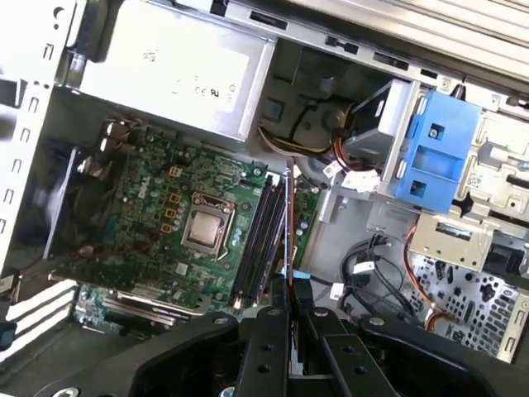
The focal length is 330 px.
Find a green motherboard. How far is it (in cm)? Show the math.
Pixel: (186, 198)
Opposite edges: (138, 295), (185, 144)
Span in the image = √((185 − 138)² + (295 − 144)²) = 158 px
True span ≈ 17.5 cm
Distance = focal length × true span / span in the image = 330 × 17.5 / 158 = 36.6 cm
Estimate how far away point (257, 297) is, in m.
0.38
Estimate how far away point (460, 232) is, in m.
0.25
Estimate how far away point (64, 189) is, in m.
0.24
